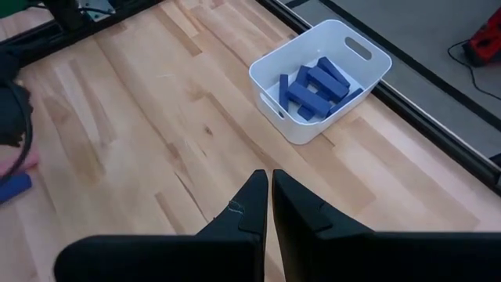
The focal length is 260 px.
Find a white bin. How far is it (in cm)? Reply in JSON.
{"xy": [322, 41], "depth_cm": 45.9}
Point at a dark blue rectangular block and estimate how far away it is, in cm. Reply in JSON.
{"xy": [355, 94], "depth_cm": 42.4}
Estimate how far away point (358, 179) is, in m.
0.387
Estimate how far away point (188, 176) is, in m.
0.399
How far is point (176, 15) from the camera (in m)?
0.577
